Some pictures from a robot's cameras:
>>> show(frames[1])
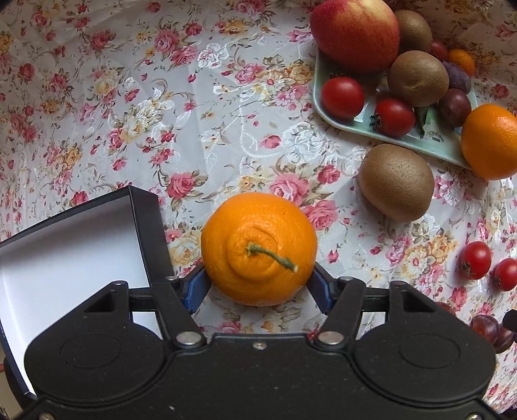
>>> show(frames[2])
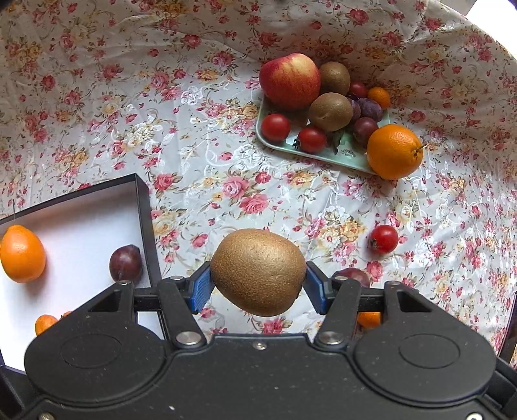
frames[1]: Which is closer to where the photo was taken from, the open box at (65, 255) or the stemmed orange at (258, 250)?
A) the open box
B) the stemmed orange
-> B)
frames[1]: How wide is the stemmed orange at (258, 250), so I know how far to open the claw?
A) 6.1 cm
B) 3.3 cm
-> A)
